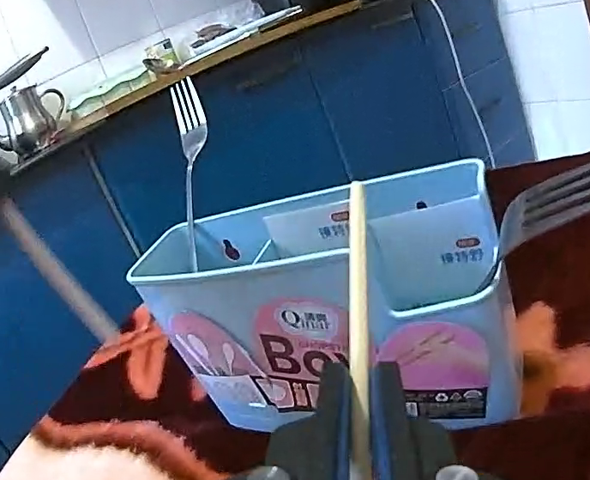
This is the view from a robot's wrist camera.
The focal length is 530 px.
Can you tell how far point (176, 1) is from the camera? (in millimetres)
1335 mm
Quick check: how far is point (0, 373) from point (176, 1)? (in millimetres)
1070 mm
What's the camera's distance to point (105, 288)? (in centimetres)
82 cm
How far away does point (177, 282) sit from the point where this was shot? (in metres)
0.26 m
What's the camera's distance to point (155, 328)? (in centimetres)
49 cm
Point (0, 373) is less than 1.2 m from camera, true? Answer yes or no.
Yes
